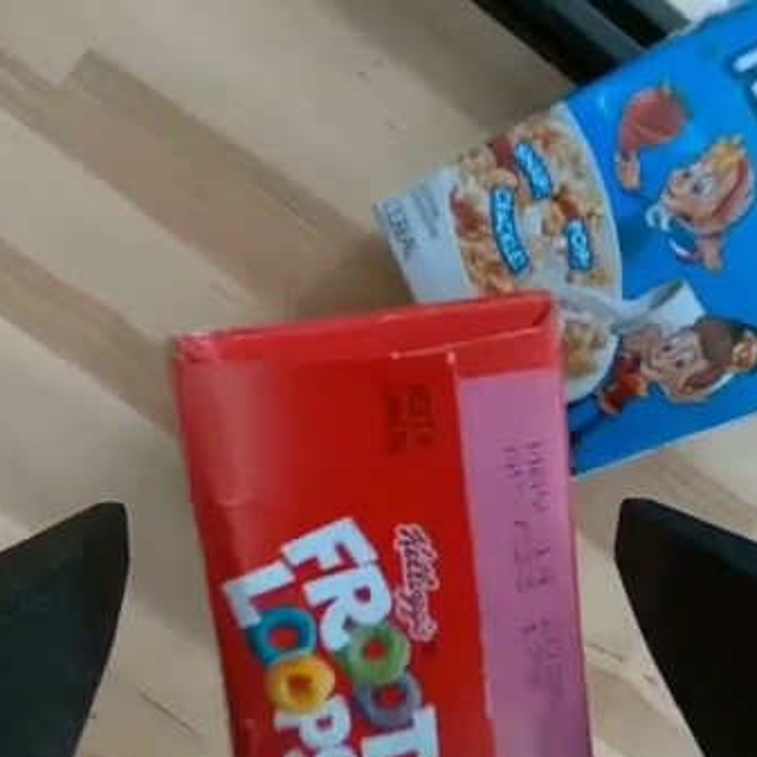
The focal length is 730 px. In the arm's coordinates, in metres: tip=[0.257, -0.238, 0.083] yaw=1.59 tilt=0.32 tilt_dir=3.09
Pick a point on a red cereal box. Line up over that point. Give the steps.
Red cereal box: pixel (391, 560)
Spot straight below the gripper: (383, 531)
Gap right in the picture ≈ -0.003 m
Gap up in the picture ≈ 0.003 m
Picture right, in the arm's axes = (cos(yaw), sin(yaw)) = (cos(1.59), sin(1.59)) = (-0.019, 1.000)
Picture up, in the arm's axes = (-sin(yaw), cos(yaw)) = (-1.000, -0.019)
Move = gap right · picture right + gap up · picture up = -0.003 · (-0.019, 1.000) + 0.003 · (-1.000, -0.019) = (-0.003, -0.003) m
Goal = tip + move = (0.257, -0.238) + (-0.003, -0.003) = (0.254, -0.241) m
Distance to move = √((-0.003)² + (-0.003)²) = 0.004 m
Lined up to begin with (within 0.02 m)? 0.004 < 0.02, so yes
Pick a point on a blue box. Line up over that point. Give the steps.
Blue box: pixel (749, 203)
Spot straight below the gripper: (383, 531)
Gap right in the picture ≈ 0.074 m
Gap up in the picture ≈ 0.057 m
Picture right, in the arm's axes = (cos(yaw), sin(yaw)) = (cos(1.59), sin(1.59)) = (-0.019, 1.000)
Picture up, in the arm's axes = (-sin(yaw), cos(yaw)) = (-1.000, -0.019)
Move = gap right · picture right + gap up · picture up = 0.074 · (-0.019, 1.000) + 0.057 · (-1.000, -0.019) = (-0.058, 0.073) m
Goal = tip + move = (0.257, -0.238) + (-0.058, 0.073) = (0.199, -0.165) m
Distance to move = √((-0.058)² + 0.073²) = 0.093 m
Lined up to begin with (within 0.02 m)? 0.093 ≥ 0.02, so no
